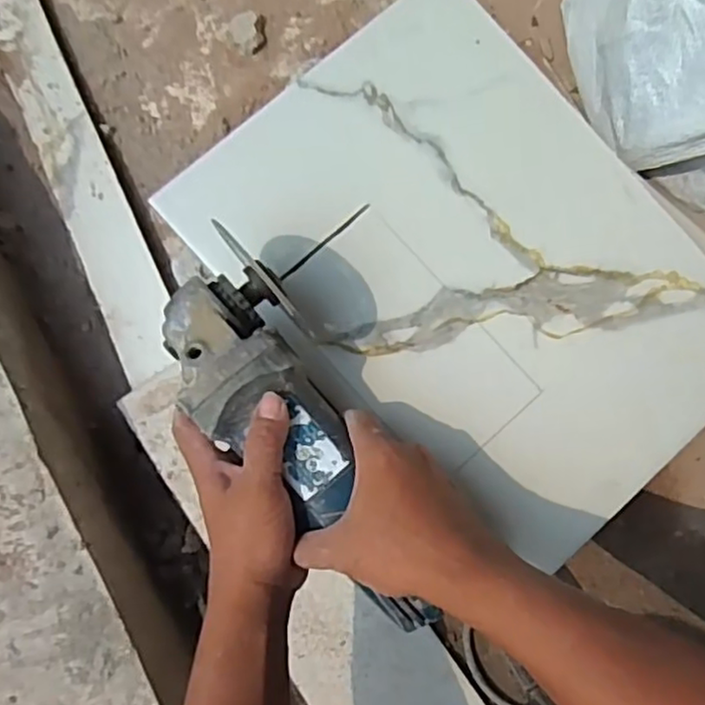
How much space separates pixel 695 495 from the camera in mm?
524

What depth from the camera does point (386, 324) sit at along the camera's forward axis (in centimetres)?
48.5

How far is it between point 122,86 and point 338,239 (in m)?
0.283

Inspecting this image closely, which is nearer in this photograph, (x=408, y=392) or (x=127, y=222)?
(x=408, y=392)

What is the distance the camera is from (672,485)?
20.82 inches

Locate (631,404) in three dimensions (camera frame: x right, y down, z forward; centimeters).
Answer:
(20.5, 3.8, 45.4)

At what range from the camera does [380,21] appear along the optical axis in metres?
0.537

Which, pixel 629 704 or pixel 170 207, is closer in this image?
pixel 629 704

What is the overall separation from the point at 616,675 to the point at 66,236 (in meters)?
0.554

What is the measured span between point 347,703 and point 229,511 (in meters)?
0.234

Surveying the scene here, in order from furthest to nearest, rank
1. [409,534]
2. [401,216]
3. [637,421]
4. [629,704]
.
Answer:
[401,216] > [637,421] > [409,534] > [629,704]

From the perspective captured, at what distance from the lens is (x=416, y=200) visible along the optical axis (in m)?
0.505

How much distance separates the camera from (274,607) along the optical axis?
38.9cm

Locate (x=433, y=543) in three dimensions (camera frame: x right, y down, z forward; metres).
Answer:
(0.045, 0.105, 0.352)

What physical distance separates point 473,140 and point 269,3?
10.60 inches

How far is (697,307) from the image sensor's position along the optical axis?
18.24 inches

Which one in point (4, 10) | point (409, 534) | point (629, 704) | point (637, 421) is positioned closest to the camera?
point (629, 704)

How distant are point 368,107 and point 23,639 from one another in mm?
449

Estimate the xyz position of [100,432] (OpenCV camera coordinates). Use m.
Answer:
(-0.204, 0.069, 0.586)

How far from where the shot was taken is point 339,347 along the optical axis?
48.7cm

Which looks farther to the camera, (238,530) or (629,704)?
(238,530)

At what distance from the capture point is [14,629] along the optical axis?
0.475 metres

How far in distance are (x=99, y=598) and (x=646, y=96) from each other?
557mm
